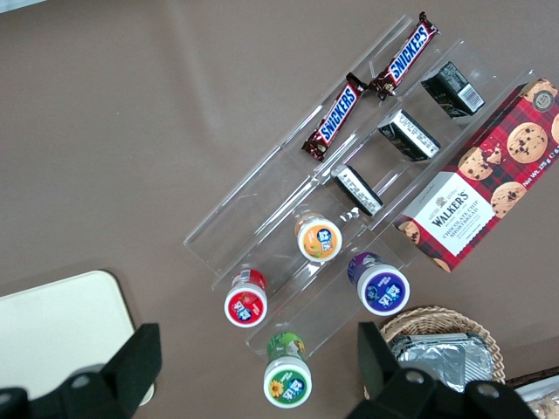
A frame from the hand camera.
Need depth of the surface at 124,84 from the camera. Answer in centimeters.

The camera is 55.1 centimeters from the surface at 124,84.

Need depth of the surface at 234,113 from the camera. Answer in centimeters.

The camera is 56.4 centimeters from the surface at 234,113.

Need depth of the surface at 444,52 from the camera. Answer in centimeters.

The camera is 55.4 centimeters from the surface at 444,52.

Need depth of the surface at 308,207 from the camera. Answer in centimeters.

The camera is 58.0 centimeters from the surface at 308,207.

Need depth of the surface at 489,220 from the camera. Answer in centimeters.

The camera is 41.3 centimeters from the surface at 489,220.

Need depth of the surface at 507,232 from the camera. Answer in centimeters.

The camera is 59.9 centimeters from the surface at 507,232.

